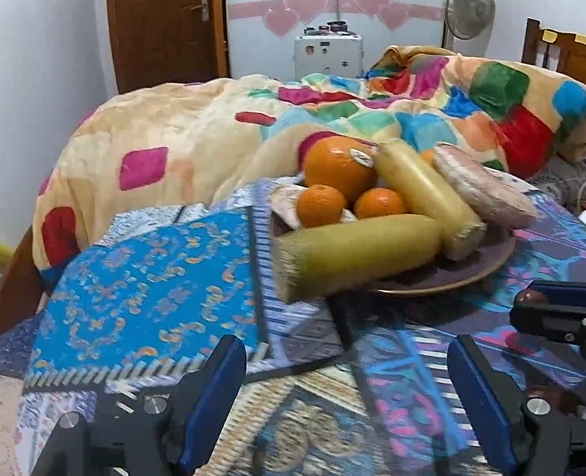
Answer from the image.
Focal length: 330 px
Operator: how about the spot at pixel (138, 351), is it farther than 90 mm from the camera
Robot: Yes
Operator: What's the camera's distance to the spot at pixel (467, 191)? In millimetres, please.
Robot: Roughly 206 mm
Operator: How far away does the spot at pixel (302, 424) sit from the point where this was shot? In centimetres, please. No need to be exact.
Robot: Roughly 14 cm
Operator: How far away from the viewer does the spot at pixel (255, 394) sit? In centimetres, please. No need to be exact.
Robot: Roughly 16 cm
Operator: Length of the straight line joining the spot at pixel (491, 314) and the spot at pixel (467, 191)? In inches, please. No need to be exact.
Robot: Roughly 3 in
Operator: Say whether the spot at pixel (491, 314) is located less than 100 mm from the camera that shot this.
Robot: No
